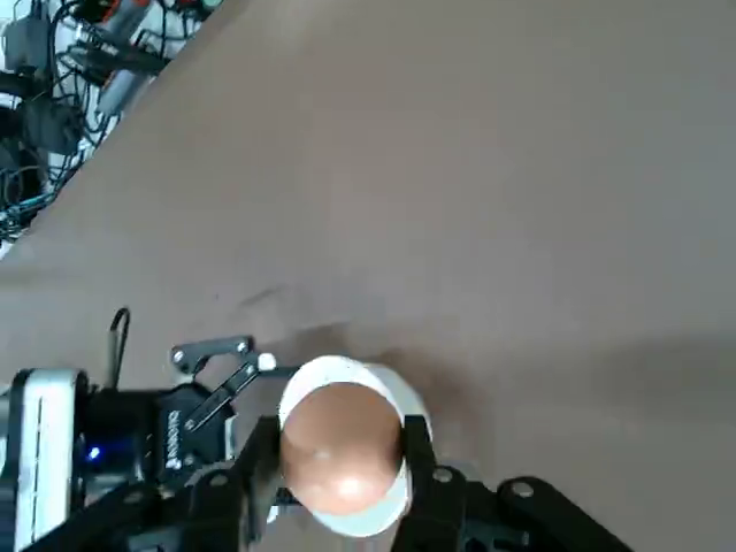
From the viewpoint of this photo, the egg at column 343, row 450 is 14.0 cm away.
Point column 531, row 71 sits 27.0 cm from the camera.
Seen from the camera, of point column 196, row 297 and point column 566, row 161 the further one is point column 196, row 297.
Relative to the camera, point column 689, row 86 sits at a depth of 22.2 cm.
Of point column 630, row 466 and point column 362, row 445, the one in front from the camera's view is point column 362, row 445.
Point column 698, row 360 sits 22.0 cm from the camera.
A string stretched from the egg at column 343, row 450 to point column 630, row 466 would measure 18.4 cm.
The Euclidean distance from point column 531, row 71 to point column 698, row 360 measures 18.6 cm.
